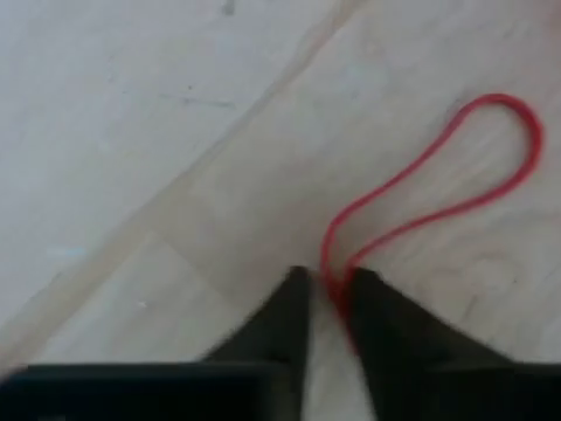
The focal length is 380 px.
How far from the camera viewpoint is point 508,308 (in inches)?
4.25

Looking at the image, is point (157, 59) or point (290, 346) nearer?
point (290, 346)

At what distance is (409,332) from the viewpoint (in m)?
0.067

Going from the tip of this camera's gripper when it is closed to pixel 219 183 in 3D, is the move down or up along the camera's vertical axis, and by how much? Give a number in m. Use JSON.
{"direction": "up", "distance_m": 0.028}

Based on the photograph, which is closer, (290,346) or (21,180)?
(290,346)

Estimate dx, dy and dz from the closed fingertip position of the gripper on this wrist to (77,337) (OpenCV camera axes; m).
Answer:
(-0.073, 0.017, 0.003)

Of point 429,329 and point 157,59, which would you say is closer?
point 429,329

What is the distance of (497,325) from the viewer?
108 millimetres

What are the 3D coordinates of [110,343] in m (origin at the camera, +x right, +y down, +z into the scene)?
(-0.050, 0.039, 0.112)

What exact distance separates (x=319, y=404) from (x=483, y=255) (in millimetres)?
64

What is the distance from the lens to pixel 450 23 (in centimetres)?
10.3

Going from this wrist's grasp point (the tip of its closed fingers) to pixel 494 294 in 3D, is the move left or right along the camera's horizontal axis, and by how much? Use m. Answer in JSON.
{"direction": "right", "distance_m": 0.049}

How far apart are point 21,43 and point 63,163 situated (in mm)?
33

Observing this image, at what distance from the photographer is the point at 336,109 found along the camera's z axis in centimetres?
10.5

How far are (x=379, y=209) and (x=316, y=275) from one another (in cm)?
2.6

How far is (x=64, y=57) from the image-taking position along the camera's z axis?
10.4cm

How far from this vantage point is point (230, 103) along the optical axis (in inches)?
4.12

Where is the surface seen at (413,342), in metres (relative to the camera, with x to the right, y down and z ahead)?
(0.023, 0.022, 0.063)

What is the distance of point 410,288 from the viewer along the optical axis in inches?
4.24

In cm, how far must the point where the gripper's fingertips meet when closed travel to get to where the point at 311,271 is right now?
0.6

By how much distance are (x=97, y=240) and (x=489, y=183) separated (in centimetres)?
11.2

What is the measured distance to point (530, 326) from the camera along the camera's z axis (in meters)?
0.108

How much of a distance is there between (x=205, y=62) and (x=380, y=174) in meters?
0.057

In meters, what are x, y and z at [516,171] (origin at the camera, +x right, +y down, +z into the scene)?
(0.067, -0.011, 0.105)

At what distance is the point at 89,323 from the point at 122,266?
0.020 meters
